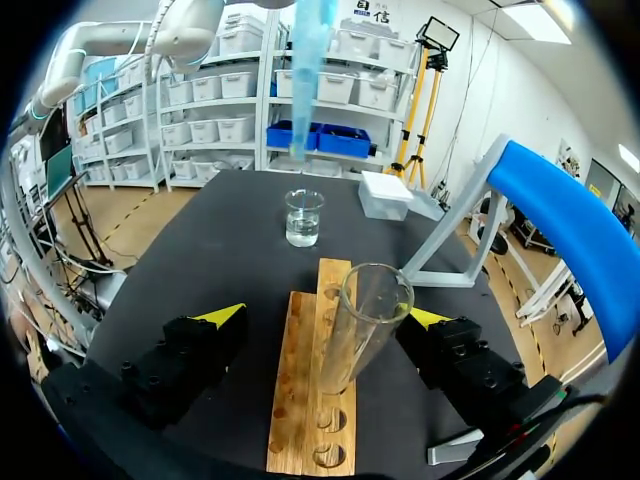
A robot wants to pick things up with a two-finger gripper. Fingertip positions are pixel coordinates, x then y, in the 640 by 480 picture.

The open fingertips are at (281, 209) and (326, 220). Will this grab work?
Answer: Yes

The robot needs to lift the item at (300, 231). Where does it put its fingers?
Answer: [[278, 212], [328, 216]]

